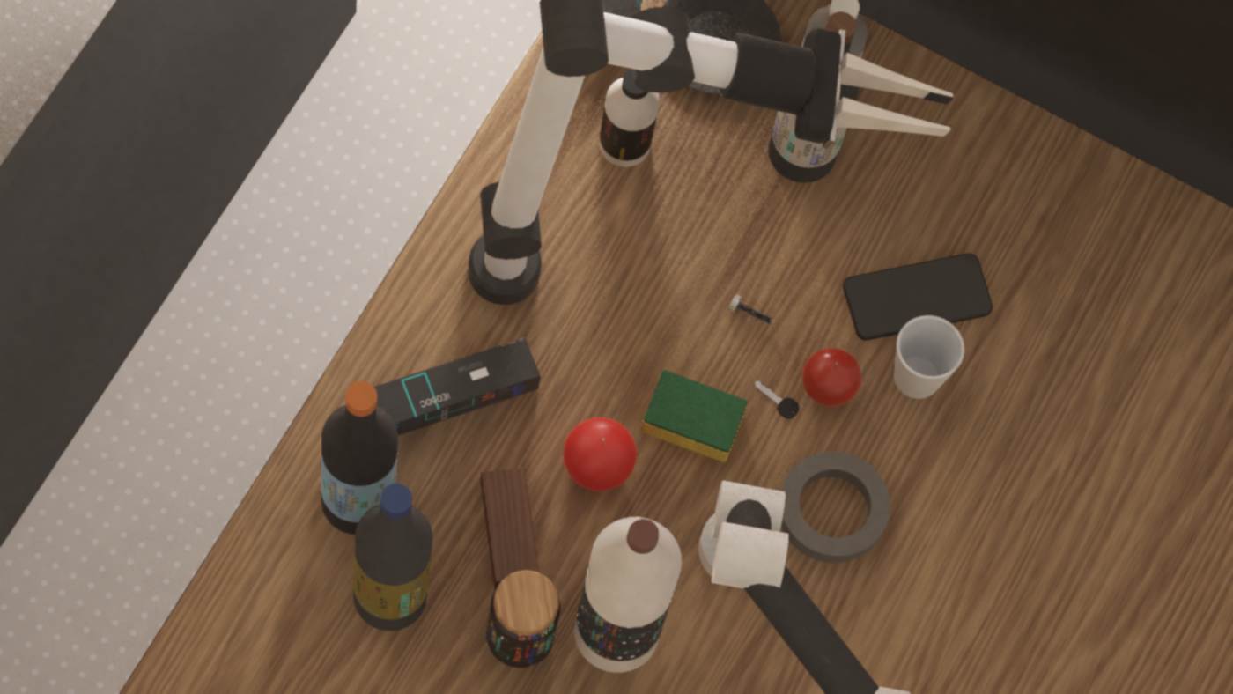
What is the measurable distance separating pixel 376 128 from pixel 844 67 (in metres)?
1.21

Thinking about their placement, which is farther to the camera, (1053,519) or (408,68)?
(408,68)

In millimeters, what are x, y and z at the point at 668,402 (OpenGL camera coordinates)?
(54, -58, -3558)

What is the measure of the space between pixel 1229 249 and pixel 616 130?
69.1 centimetres

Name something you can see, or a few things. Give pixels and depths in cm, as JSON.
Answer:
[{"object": "cup", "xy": [926, 355], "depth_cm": 363.0}, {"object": "jar", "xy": [523, 619], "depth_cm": 336.5}]

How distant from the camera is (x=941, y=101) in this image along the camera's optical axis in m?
3.38

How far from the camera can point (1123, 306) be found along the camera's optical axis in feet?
12.08

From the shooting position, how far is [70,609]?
4139 mm

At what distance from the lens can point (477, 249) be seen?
3.61 m

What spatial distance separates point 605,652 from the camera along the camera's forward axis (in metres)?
3.42

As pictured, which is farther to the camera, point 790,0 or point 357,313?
point 357,313

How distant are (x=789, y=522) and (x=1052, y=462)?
299 millimetres

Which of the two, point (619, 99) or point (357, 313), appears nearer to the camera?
point (619, 99)

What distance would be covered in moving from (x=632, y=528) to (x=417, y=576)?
0.25 metres

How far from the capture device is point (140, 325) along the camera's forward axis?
425.0 cm

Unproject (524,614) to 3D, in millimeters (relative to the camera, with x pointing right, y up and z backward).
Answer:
(-91, -266, -3367)

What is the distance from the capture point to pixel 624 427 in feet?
11.57

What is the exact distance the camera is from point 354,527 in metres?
3.49
